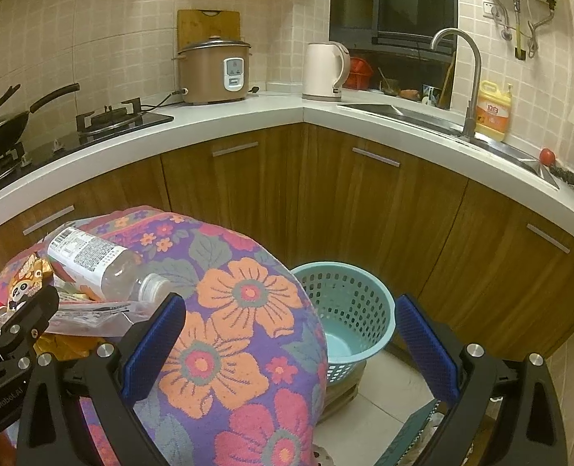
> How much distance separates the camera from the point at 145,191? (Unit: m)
0.516 metres.
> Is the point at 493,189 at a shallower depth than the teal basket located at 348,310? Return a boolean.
True
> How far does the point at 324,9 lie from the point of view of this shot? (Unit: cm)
95.6 centimetres.
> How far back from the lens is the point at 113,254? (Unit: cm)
22.0 centimetres.
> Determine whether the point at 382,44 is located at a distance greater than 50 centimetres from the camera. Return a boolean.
True
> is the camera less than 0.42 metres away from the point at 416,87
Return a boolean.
False
